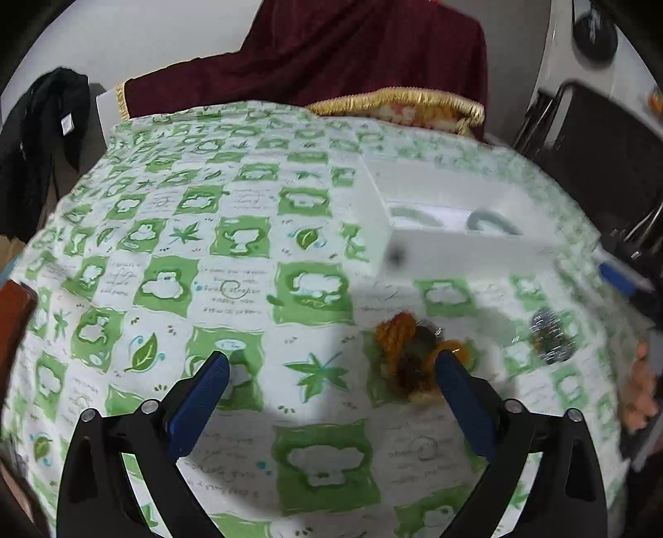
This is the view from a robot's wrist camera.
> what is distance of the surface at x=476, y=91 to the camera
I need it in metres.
0.327 m.
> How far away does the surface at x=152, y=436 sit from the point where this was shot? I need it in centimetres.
It's about 5.0 cm away.
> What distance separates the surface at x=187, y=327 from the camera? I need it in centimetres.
12.5 cm, roughly.
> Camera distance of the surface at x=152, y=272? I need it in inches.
Maybe 5.6 in.
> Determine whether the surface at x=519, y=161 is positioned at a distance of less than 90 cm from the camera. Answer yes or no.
yes
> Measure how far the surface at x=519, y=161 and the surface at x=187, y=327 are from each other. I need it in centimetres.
Just about 69.2 cm.
